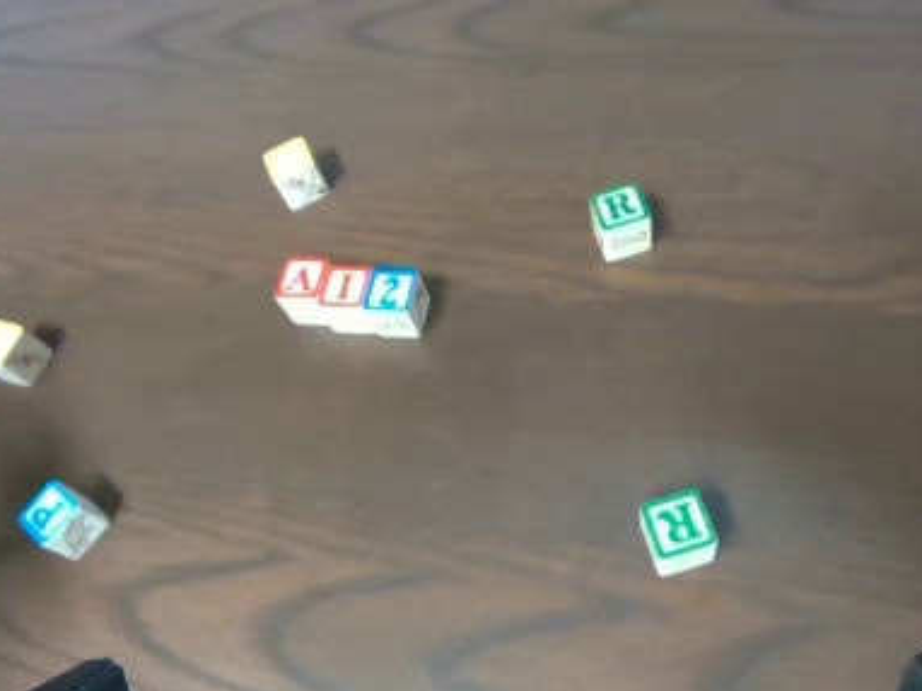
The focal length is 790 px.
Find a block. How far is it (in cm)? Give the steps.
Location: (672, 518)
Edges: (667, 495), (690, 566)
Size in the image = sqrt((690 - 667)^2 + (566 - 495)^2) = 75 px
Real size: about 3.6 cm
Distance = focal length * real size / size in the image = 790 * 3.6 / 75 = 37.9 cm
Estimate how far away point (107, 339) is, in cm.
53.4
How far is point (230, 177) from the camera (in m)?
0.580
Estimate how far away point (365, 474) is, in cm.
45.3
